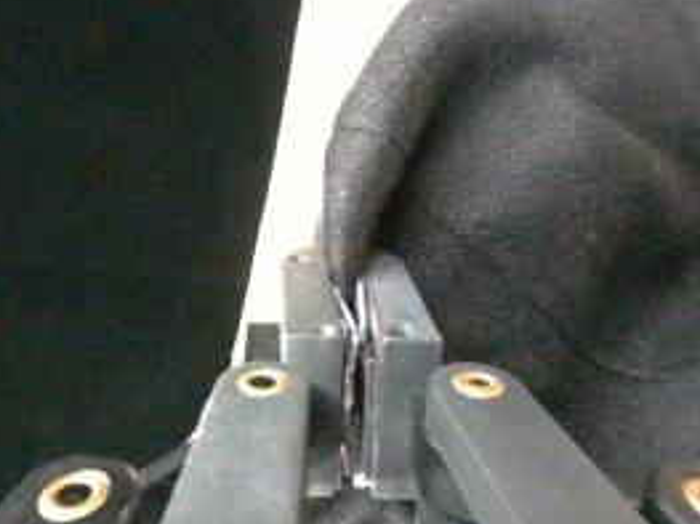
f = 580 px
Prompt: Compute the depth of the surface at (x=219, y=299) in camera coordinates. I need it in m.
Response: 1.41

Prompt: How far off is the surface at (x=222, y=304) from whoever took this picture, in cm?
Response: 141

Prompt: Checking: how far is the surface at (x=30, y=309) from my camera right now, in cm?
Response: 113

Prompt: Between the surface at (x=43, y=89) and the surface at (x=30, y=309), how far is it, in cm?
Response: 45

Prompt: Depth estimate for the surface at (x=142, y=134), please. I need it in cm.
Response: 120

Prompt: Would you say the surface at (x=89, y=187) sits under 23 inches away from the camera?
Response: Nope

